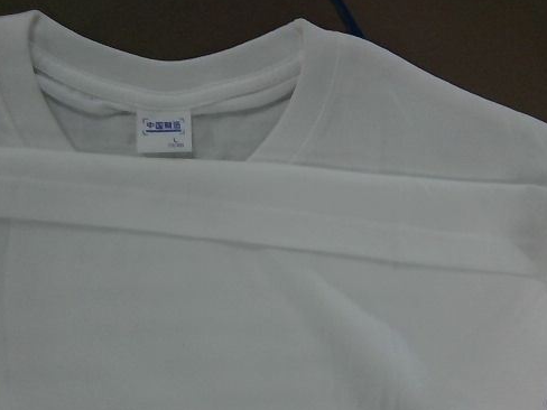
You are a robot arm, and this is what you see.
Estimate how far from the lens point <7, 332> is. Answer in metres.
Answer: 0.287
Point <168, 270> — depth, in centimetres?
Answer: 30.1
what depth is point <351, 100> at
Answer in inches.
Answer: 12.1
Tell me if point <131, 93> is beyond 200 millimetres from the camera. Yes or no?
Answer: yes
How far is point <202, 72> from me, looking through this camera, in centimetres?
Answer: 29.1
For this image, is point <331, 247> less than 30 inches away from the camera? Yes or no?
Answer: yes
